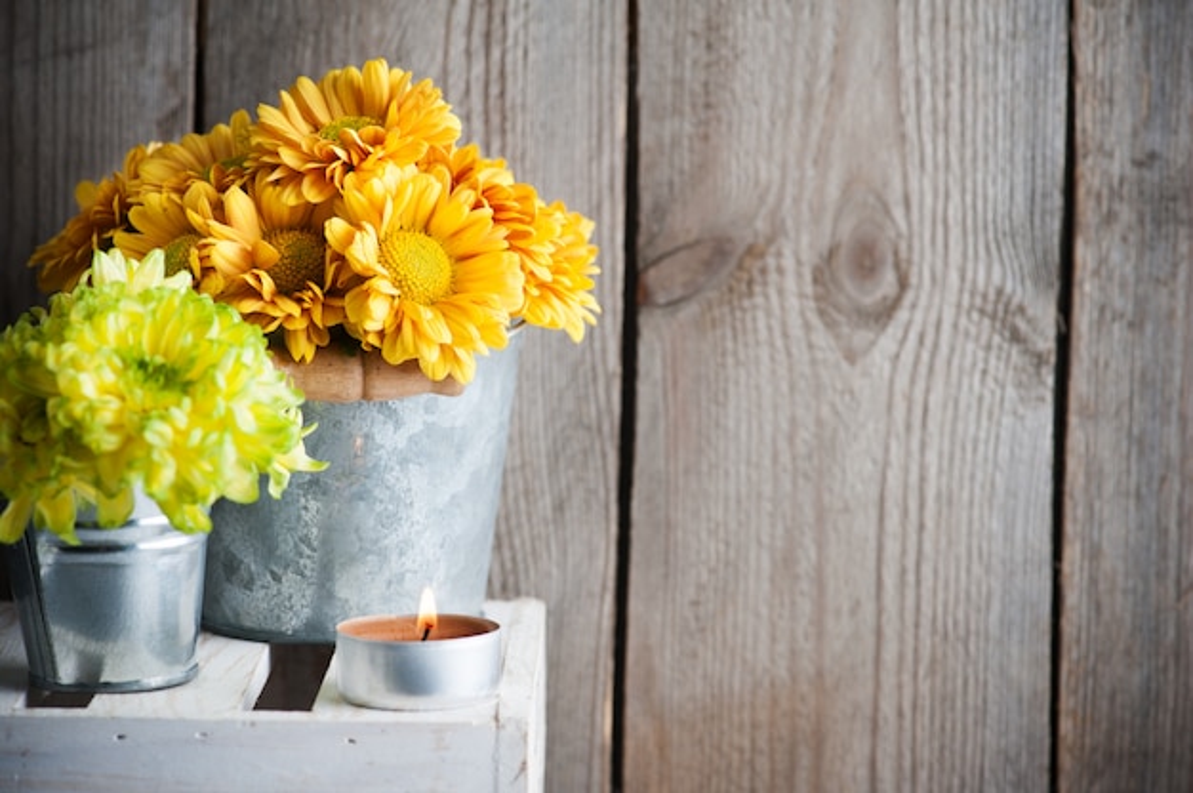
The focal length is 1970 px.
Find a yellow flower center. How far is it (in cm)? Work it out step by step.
Pixel: (418, 265)
Edges: (389, 235), (443, 296)
Size in pixels = sqrt((443 - 389)^2 + (296 - 235)^2) = 81 px
Physical size ≈ 2.0 cm
Distance from the camera = focal length * physical size / size in pixels = 1970 * 2.0 / 81 = 48.6 cm
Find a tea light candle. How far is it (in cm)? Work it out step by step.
Pixel: (418, 660)
Edges: (336, 662), (500, 656)
Size in pixels = sqrt((500 - 336)^2 + (662 - 656)^2) = 164 px
Physical size ≈ 3.8 cm
Distance from the camera = focal length * physical size / size in pixels = 1970 * 3.8 / 164 = 45.6 cm
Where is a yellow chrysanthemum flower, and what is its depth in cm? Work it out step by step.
Pixel: (424, 273)
Edges: (355, 176), (475, 366)
Size in pixels = sqrt((475 - 355)^2 + (366 - 176)^2) = 225 px
Physical size ≈ 5.4 cm
Distance from the camera = focal length * physical size / size in pixels = 1970 * 5.4 / 225 = 47.3 cm
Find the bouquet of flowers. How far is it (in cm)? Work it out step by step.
Pixel: (347, 227)
Edges: (77, 189), (591, 262)
Size in pixels = sqrt((591 - 77)^2 + (262 - 189)^2) = 519 px
Physical size ≈ 12.8 cm
Distance from the camera = focal length * physical size / size in pixels = 1970 * 12.8 / 519 = 48.6 cm
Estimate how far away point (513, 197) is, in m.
0.50
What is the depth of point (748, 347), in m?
0.59
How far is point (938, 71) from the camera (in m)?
0.59
